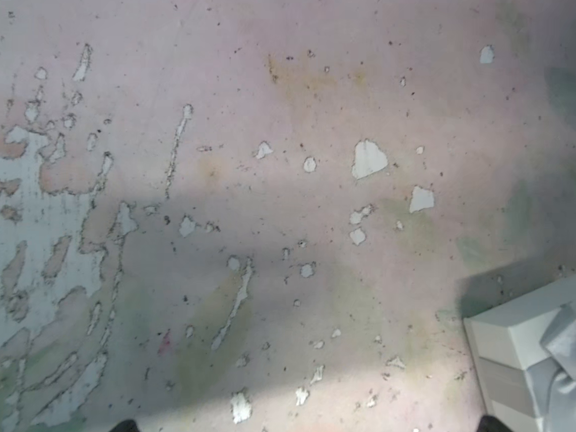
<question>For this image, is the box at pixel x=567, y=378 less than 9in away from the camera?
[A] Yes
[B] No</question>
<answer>A</answer>
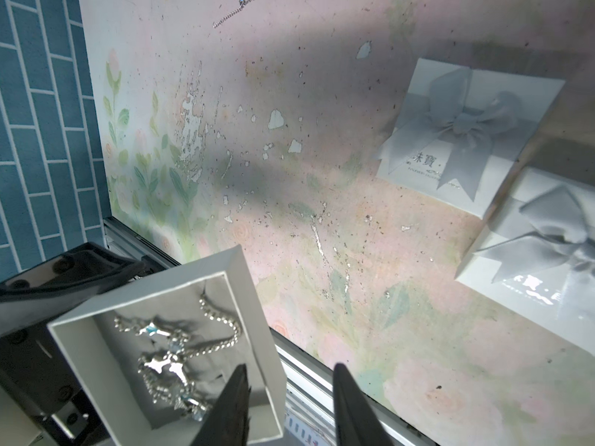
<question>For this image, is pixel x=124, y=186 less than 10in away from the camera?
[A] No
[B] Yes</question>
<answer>A</answer>
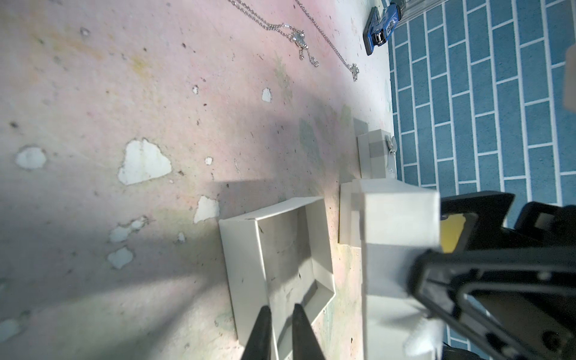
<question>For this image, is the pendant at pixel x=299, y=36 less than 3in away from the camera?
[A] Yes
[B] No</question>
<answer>B</answer>
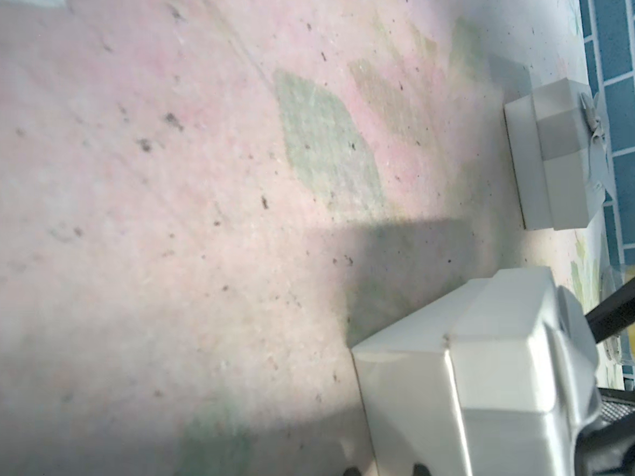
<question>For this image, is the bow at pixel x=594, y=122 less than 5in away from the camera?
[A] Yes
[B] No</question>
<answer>B</answer>
